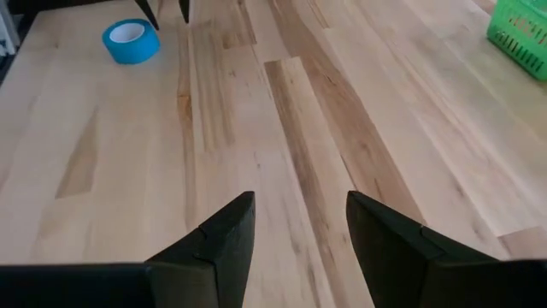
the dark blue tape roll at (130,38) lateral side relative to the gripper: Left.
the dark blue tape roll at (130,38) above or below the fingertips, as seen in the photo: Above.
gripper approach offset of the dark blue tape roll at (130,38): 0.289 metres.
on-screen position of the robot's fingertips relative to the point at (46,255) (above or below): Above.
